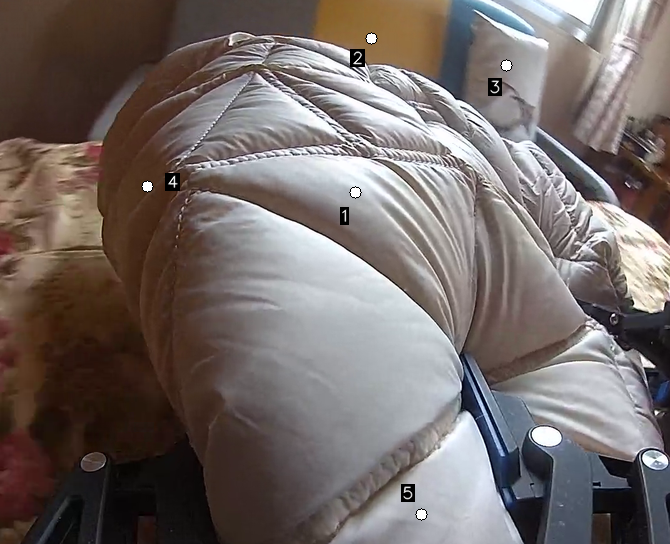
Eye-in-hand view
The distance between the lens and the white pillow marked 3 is 90.4 cm.
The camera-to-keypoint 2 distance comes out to 90.4 cm.
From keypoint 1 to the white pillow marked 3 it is 110.0 cm.
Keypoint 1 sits 9.0 cm from the camera.
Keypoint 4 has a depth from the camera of 9.6 cm.
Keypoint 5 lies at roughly 5.4 cm from the camera.
